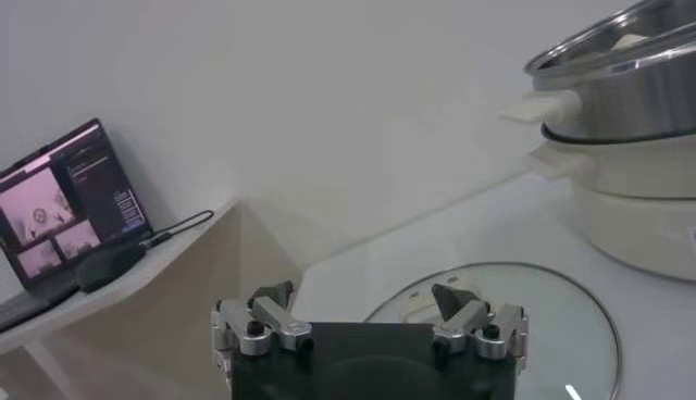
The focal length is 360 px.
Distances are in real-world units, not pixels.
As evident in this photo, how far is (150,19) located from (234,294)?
0.580 meters

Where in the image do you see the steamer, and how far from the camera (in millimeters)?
(631,76), 266 millimeters

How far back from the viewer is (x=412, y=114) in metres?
0.655

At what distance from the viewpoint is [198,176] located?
73.8cm

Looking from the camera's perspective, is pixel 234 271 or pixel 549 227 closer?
pixel 549 227

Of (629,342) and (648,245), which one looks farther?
(648,245)

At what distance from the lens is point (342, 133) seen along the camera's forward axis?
0.679 meters

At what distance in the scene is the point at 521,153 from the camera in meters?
0.656

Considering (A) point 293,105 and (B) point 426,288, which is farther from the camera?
(A) point 293,105

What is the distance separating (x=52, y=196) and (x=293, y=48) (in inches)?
23.93

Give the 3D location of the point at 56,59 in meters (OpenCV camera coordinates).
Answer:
(-0.576, -0.279, 0.694)

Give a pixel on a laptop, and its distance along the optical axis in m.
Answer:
(65, 196), 0.754 m

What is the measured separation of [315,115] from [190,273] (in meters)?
0.457

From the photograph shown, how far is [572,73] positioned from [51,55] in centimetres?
88.4

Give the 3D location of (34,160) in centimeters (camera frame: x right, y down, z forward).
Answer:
(-66.9, -8.8, 75.0)

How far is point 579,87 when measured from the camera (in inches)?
11.96

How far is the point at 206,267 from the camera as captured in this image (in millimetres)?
798

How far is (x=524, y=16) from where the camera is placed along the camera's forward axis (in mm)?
587

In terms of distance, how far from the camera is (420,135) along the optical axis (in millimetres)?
665

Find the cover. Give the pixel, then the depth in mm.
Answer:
[544,304], 365 mm
